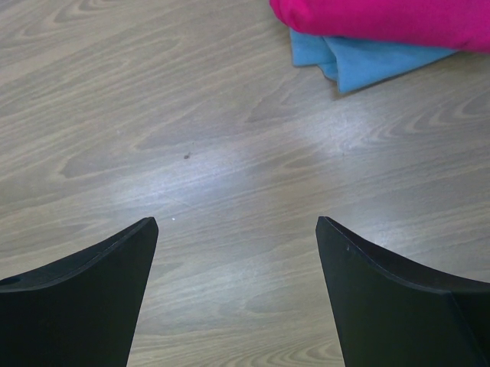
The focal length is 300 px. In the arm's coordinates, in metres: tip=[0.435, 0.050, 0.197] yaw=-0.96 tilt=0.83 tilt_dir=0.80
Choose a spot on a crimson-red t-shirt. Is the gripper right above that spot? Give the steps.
Crimson-red t-shirt: at (383, 19)
Where the gripper would land: (273, 193)
Offset right in the picture ~ 0.091 m
Offset up in the picture ~ 0.137 m
Picture right, in the arm's axes = (cos(yaw), sin(yaw)) = (cos(-0.96), sin(-0.96)) = (0.574, -0.819)
Picture up, in the arm's axes = (-sin(yaw), cos(yaw)) = (0.819, 0.574)
Move = offset right * picture right + offset up * picture up = 0.091 * (0.574, -0.819) + 0.137 * (0.819, 0.574) = (0.164, 0.004) m
Target = tip + move = (0.435, 0.050) + (0.164, 0.004) = (0.599, 0.054) m
Distance to move = sqrt(0.164**2 + 0.004**2) = 0.164 m
Lined up (within 0.02 m)? 0.164 >= 0.02, so no
